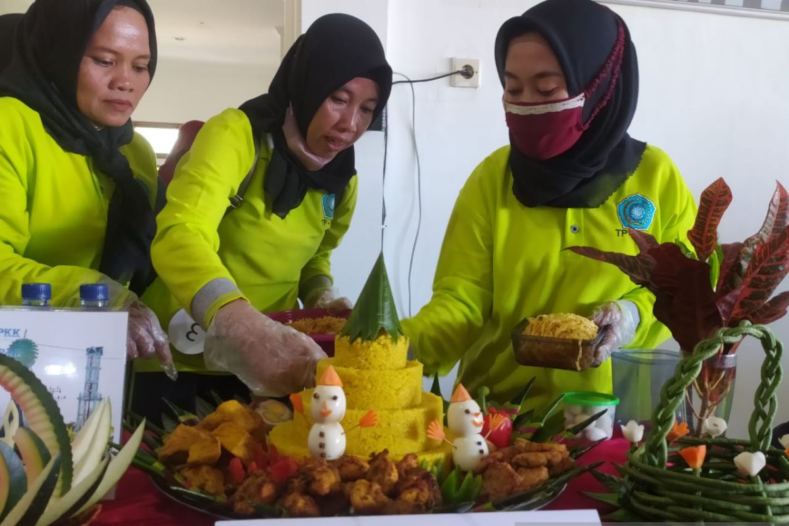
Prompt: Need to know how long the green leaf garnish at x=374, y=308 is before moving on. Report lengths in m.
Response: 0.113

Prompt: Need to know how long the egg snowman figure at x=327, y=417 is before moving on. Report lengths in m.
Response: 0.111

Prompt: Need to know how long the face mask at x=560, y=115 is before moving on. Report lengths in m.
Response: 0.243

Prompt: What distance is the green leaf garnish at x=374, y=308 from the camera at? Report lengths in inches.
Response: 51.0

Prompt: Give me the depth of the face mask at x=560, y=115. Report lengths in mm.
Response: 1726

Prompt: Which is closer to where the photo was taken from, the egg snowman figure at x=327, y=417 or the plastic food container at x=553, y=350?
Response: egg snowman figure

